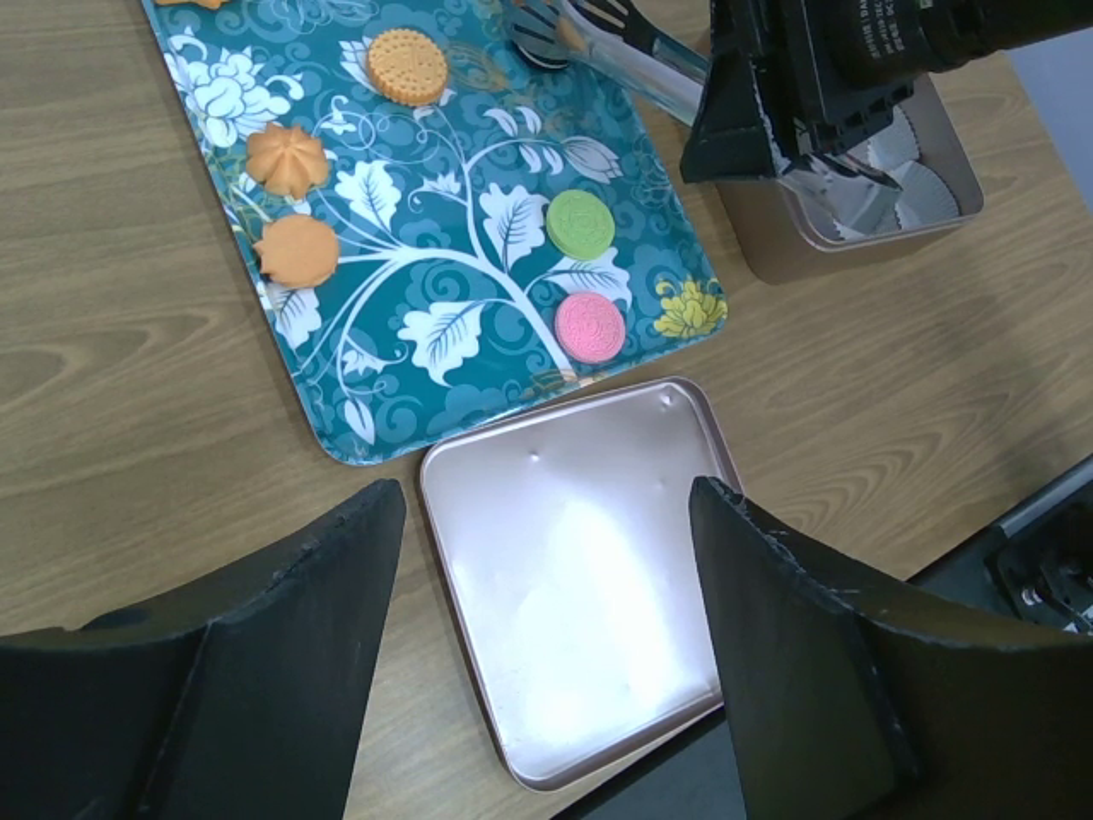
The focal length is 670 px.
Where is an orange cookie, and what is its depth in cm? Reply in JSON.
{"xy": [403, 60], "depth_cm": 39.0}
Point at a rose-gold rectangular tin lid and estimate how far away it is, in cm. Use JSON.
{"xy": [555, 504], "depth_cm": 37.3}
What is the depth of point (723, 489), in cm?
13.3
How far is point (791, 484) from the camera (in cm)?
43.5
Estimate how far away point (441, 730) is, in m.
0.324
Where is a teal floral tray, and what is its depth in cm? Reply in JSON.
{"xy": [427, 342], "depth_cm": 36.5}
